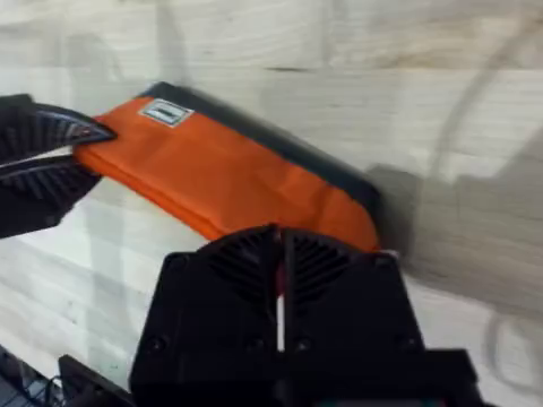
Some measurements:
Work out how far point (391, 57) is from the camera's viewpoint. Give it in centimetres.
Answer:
It's 24.2 centimetres away.
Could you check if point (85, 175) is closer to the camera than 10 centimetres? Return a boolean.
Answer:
false
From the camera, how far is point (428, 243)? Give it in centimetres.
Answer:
It's about 25.9 centimetres away.
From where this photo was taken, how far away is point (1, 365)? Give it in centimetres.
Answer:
About 326.6 centimetres.
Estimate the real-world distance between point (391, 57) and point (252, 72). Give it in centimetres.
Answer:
It's about 10.2 centimetres.
